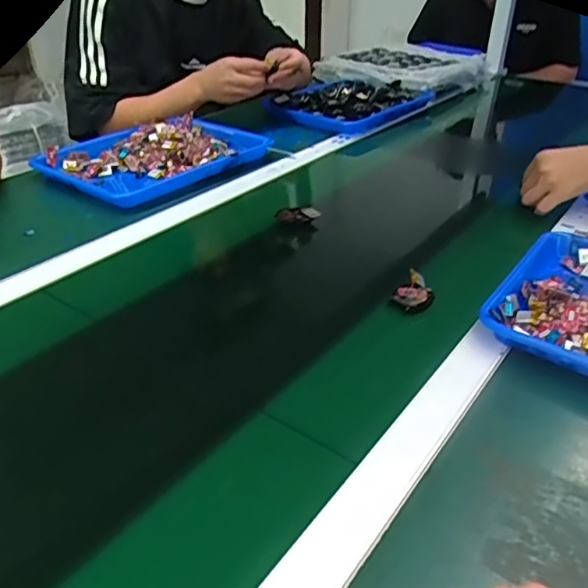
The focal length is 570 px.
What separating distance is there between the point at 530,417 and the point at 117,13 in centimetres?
98.6

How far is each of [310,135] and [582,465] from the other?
79.1cm

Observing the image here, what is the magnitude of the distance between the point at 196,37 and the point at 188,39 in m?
0.023

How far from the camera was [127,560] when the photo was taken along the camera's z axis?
1.471 feet

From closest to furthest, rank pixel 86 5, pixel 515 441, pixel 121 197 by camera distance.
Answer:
pixel 515 441
pixel 121 197
pixel 86 5

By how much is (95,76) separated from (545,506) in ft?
3.378

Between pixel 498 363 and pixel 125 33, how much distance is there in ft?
2.998

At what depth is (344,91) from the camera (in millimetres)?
1175

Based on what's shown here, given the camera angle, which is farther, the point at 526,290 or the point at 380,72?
the point at 380,72

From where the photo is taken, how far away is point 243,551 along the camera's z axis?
1.449ft

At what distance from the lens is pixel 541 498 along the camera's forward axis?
0.398 metres

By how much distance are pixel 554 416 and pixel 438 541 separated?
0.175m

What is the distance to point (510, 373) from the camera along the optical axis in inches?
20.03

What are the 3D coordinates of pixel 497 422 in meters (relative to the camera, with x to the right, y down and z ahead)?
(0.164, 0.103, 0.462)

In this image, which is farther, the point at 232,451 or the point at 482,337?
the point at 482,337

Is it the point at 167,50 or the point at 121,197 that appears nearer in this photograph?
the point at 121,197

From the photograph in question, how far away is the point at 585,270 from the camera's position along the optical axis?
636 millimetres

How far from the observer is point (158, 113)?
1087 mm

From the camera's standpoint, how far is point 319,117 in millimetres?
1099

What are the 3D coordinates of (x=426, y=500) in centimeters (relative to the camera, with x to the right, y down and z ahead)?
(9.0, 14.0, 38.8)

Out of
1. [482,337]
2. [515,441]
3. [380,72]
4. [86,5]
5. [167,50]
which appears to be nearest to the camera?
[515,441]

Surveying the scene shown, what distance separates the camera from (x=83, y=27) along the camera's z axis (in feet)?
3.448

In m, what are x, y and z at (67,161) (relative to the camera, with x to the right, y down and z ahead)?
(-0.354, -0.208, 0.895)
